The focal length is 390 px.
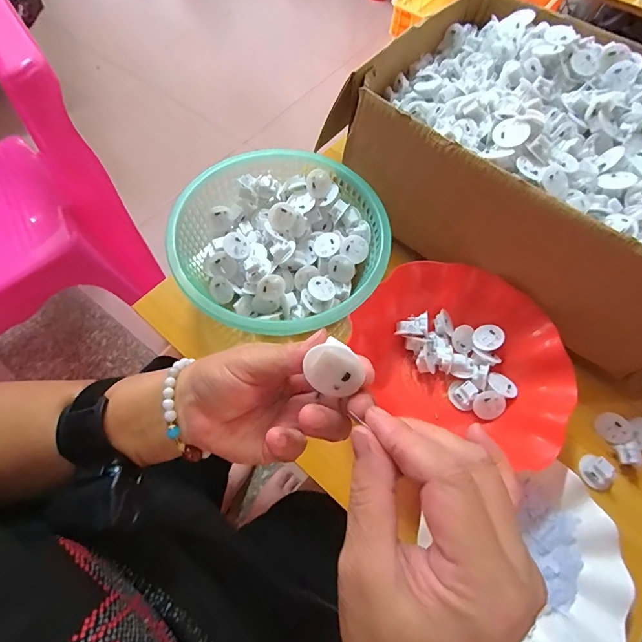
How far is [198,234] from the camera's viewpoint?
0.470 m

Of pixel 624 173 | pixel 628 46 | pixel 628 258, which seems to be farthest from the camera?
pixel 628 46

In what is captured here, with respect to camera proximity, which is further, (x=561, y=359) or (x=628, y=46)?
(x=628, y=46)

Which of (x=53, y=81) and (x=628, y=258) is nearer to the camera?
(x=628, y=258)

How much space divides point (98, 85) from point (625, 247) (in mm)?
1575

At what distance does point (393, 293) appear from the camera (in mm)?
459

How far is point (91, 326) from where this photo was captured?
39.29 inches

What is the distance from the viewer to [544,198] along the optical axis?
0.368 meters

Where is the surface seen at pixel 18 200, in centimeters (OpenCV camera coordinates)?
(-54.6, -21.8, 67.7)

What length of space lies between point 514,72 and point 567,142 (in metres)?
0.109

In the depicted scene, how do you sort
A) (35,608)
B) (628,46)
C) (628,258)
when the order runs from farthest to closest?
(628,46) → (628,258) → (35,608)

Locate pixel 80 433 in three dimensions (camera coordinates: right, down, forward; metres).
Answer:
(-0.159, 0.073, 0.257)

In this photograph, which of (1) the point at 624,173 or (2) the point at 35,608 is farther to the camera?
(1) the point at 624,173

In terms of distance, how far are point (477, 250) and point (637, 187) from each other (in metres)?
0.154

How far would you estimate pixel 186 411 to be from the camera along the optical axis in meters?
0.257

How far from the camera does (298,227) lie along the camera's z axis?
1.531ft

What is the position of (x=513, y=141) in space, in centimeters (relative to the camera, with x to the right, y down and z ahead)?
(18.9, -17.8, 39.0)

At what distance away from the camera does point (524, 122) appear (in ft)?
1.276

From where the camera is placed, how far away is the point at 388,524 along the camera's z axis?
17.0cm

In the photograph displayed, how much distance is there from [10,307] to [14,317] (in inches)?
0.91

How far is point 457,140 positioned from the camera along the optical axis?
1.320 feet

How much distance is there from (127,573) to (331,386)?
189 millimetres

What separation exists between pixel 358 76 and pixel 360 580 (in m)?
0.453
